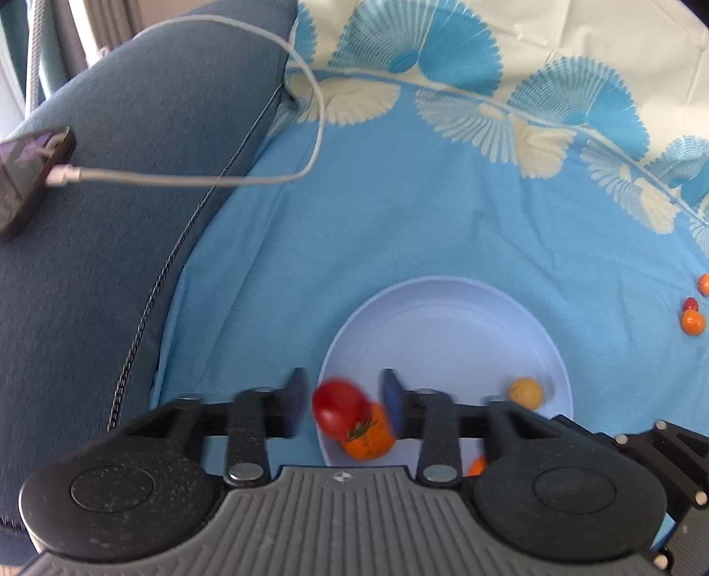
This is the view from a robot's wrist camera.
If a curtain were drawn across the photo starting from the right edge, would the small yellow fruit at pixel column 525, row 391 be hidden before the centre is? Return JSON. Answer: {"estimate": "yes"}
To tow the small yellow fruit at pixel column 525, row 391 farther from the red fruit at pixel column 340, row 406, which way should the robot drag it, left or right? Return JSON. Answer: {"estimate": "right"}
